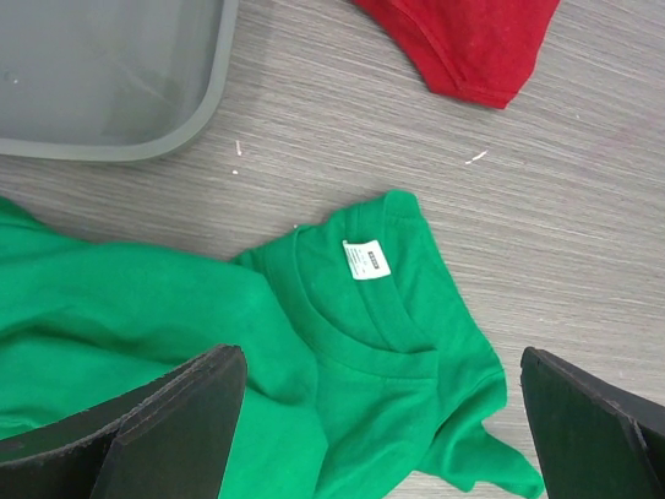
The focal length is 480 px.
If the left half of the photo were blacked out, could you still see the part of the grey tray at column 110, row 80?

No.

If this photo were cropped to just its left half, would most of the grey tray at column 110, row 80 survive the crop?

Yes.

